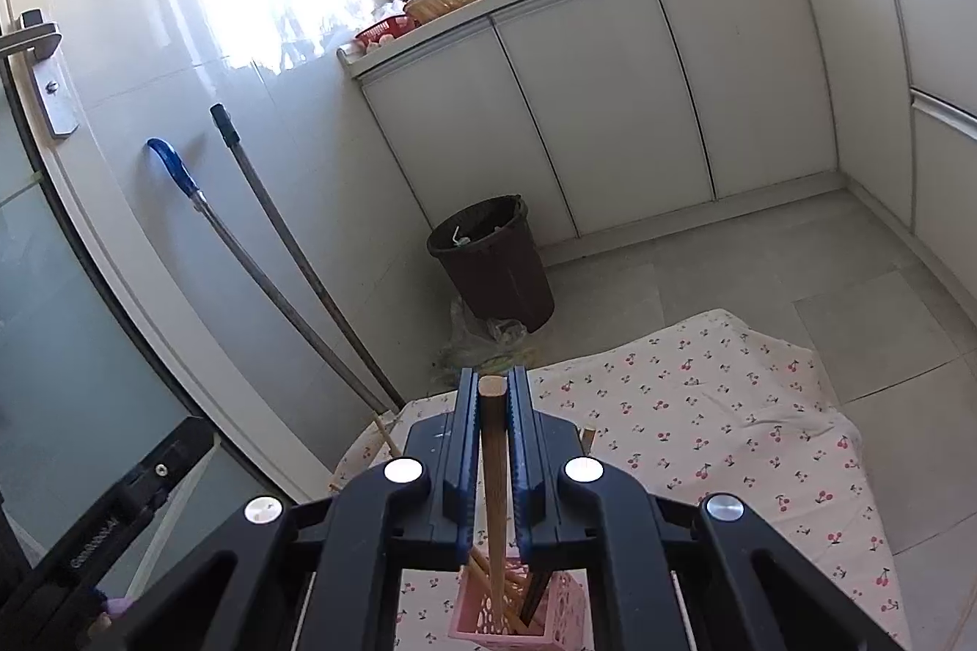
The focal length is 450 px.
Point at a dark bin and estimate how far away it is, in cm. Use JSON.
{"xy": [496, 272], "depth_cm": 104.2}
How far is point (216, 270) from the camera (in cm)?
60.9
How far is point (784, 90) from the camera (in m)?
0.923
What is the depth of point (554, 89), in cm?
105.6
